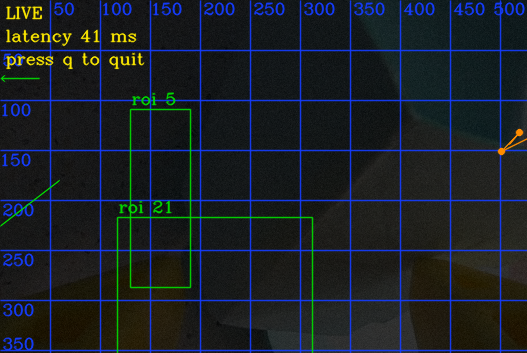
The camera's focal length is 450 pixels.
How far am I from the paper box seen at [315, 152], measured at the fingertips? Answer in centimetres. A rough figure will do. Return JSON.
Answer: {"value_cm": 3}
